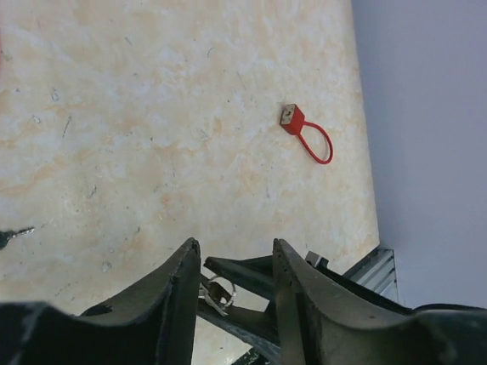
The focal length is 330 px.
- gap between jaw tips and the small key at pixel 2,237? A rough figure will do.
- ~0.18 m
